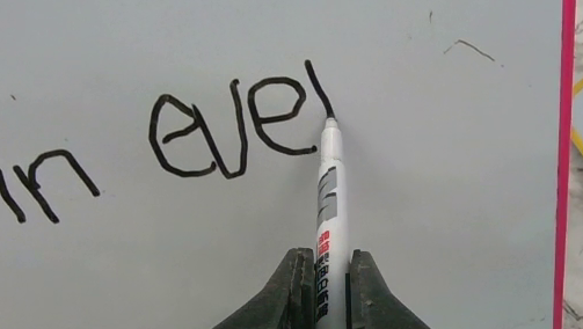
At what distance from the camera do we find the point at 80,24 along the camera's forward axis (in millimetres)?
179

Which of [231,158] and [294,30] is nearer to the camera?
[294,30]

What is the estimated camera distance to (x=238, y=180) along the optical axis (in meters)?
0.211

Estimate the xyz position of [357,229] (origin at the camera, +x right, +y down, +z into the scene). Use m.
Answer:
(0.031, 0.030, 0.228)

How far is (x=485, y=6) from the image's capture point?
0.616 ft

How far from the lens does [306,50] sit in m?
0.190

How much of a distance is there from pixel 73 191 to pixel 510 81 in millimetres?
181

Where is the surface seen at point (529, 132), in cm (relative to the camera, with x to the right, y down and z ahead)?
(10.6, -1.4, 21.4)

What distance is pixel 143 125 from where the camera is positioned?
19.7cm

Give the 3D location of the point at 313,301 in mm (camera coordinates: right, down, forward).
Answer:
(5, 33, 118)

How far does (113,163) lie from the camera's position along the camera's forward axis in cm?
20.2

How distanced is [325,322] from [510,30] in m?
0.142

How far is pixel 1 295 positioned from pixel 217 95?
128 millimetres

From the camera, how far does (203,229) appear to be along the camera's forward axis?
22.0 cm

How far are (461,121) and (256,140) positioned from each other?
86 mm

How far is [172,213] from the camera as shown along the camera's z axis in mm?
215

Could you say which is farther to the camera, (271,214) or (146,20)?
(271,214)

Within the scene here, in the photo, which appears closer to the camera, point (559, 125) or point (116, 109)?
point (116, 109)

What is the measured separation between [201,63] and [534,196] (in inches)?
6.43

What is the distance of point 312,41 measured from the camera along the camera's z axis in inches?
7.42

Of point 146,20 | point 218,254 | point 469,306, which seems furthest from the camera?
point 469,306

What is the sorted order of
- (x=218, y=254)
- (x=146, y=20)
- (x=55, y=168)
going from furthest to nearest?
(x=218, y=254)
(x=55, y=168)
(x=146, y=20)

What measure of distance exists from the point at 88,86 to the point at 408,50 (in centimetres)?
11.7
